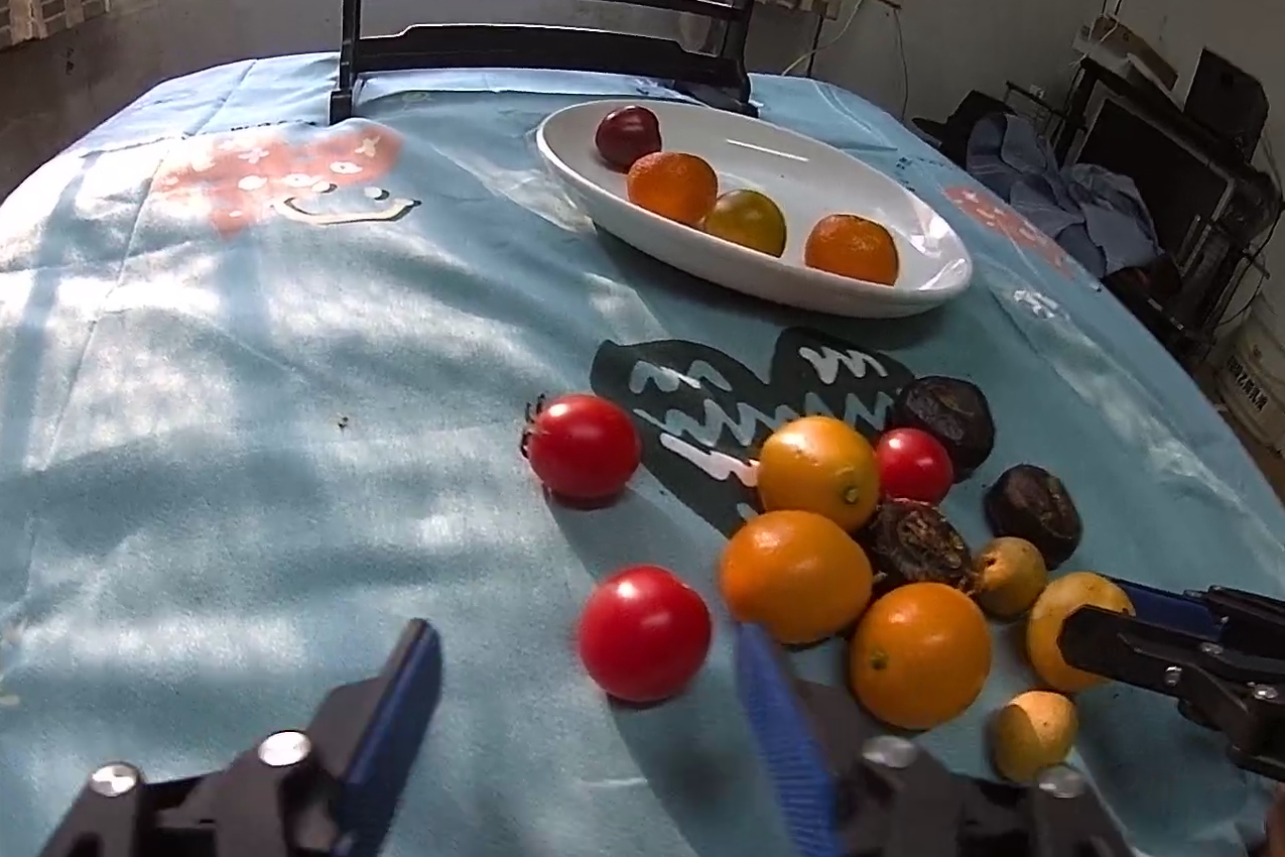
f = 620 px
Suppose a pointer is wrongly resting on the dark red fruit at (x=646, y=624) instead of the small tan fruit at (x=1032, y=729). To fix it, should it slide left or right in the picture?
Right
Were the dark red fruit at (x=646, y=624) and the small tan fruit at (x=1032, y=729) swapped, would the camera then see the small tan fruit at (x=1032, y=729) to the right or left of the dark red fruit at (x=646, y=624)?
Left
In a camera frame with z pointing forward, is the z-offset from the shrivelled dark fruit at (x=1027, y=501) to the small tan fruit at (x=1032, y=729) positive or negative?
Negative
